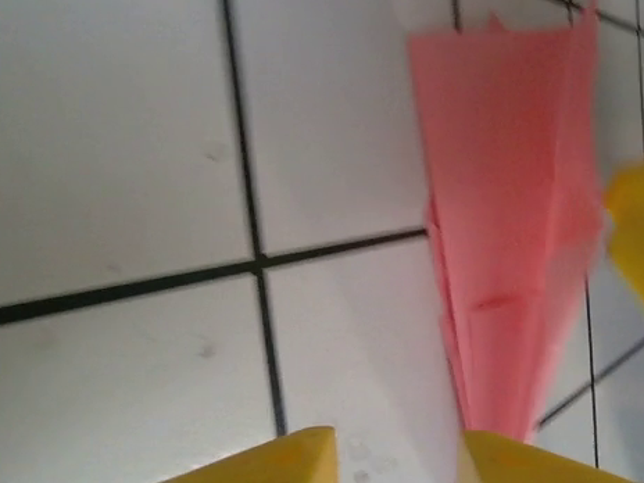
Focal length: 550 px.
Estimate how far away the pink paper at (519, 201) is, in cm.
24.4
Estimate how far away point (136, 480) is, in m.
0.12
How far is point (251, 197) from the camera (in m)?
0.14
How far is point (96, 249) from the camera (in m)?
0.12
